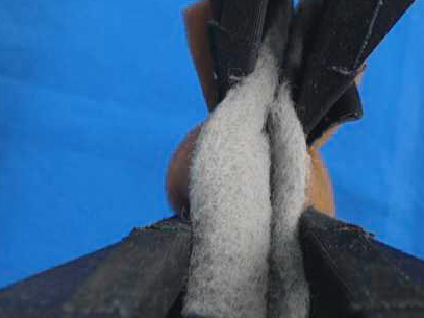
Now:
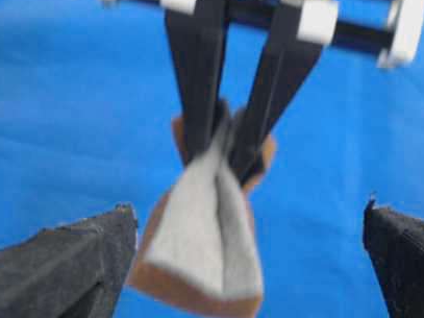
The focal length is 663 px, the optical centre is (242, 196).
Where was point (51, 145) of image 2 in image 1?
[34, 78]
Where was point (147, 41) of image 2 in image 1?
out of view
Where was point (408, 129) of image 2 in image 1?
out of view
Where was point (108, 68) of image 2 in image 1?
out of view
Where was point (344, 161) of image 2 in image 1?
[398, 109]
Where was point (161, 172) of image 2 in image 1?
[171, 119]
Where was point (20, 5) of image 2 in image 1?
out of view
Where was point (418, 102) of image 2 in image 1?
out of view
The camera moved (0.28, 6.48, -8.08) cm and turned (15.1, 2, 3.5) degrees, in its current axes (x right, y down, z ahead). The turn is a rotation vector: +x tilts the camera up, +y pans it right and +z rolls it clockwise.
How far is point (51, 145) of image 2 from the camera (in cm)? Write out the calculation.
Match in image 1: (34, 78)
Lens distortion: small
Without the rotation = (34, 78) rotated by (-15.1, -2, -3.5) degrees = (9, 267)
Parallax in y = 267 − 145 = 122 px
Pixels from centre = 267 − 196 = 71 px
Depth = (focal length × move down − pixels from centre × move ahead) ÷ parallax = (663 × 6.48 − 71 × (-8.08)) ÷ 122 = (4296.24 − (-573.68)) ÷ 122 = 4869.92 ÷ 122 = 39.9 cm
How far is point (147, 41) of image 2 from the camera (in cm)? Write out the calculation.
Match in image 1: out of view, so can't triangulate
Estimated depth ≈ 45.7 cm
